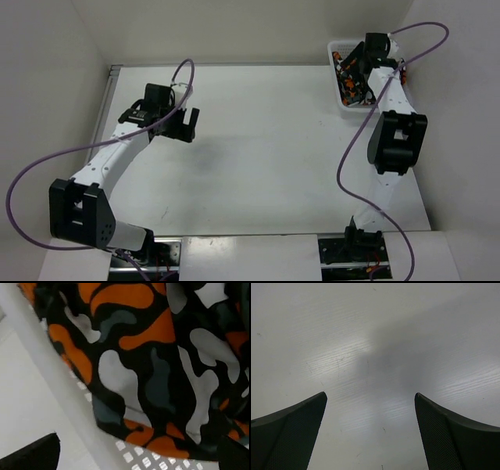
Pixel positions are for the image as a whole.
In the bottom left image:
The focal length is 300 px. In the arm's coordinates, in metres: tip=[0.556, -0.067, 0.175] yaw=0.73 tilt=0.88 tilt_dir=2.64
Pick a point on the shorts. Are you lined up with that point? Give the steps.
Shorts: at (158, 335)
Spot straight below the gripper: (151, 435)
Gap right in the image ≈ 0.005 m
Gap up in the image ≈ 0.053 m
Image right, in the arm's axes = (cos(yaw), sin(yaw)) = (cos(0.73), sin(0.73)) = (0.745, 0.667)
Image up, in the arm's axes = (-sin(yaw), cos(yaw)) = (-0.667, 0.745)
Move = gap right × image right + gap up × image up = 0.005 × (0.745, 0.667) + 0.053 × (-0.667, 0.745) = (-0.032, 0.043) m
Goal = tip + move = (0.556, -0.067) + (-0.032, 0.043) = (0.524, -0.024) m
Length of the move = √((-0.032)² + 0.043²) = 0.054 m
Lined up (within 0.02 m)? 0.054 ≥ 0.02, so no
